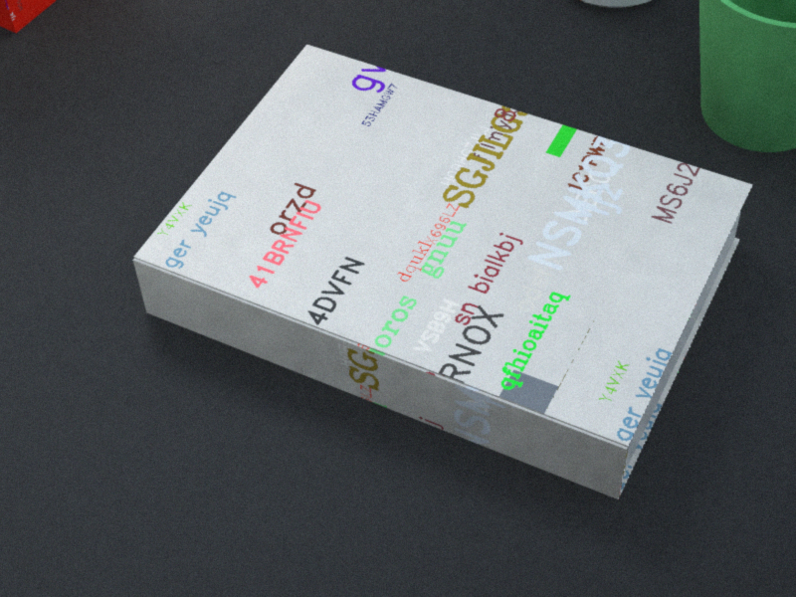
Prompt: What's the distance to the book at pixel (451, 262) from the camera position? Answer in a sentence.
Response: The book at pixel (451, 262) appears at a camera distance of 566 mm.

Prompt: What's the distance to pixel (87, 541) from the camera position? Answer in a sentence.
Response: Pixel (87, 541) appears at a camera distance of 530 mm.

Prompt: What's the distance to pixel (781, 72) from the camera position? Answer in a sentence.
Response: Pixel (781, 72) appears at a camera distance of 603 mm.

